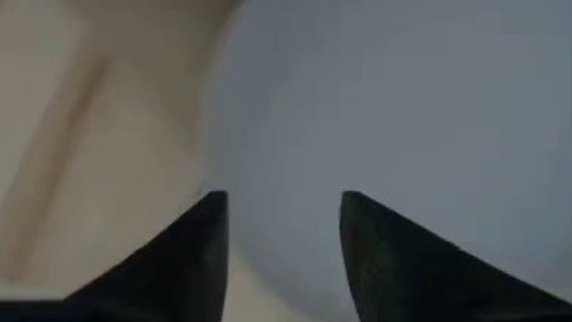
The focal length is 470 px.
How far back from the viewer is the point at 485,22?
0.198 m

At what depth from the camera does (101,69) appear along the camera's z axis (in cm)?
23.3

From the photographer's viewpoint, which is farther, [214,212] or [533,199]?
[533,199]

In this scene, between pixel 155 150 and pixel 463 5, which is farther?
pixel 155 150

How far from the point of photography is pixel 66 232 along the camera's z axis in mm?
260

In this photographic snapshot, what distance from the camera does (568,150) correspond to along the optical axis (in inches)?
8.79

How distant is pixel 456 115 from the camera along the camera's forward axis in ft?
0.700

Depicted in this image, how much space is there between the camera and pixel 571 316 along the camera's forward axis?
0.143 ft

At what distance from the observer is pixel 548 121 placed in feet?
0.713

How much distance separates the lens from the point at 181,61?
0.775 ft

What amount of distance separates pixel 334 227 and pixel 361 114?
0.201ft

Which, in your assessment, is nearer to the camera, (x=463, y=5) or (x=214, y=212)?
(x=214, y=212)

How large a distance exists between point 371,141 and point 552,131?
8.2 cm

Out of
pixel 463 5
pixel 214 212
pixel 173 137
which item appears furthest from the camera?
pixel 173 137

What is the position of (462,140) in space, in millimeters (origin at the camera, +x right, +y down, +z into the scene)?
(80, -10, 219)

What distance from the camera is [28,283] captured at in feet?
0.877

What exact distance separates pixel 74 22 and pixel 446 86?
181mm

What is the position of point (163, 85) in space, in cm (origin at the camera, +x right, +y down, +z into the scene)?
(-6.5, -4.0, 24.0)

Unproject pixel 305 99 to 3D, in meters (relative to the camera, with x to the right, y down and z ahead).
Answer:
(0.008, -0.028, 0.209)

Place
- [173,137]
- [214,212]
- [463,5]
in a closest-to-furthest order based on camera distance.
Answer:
[214,212] < [463,5] < [173,137]

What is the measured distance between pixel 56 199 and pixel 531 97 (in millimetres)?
245

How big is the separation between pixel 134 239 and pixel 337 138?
0.134m
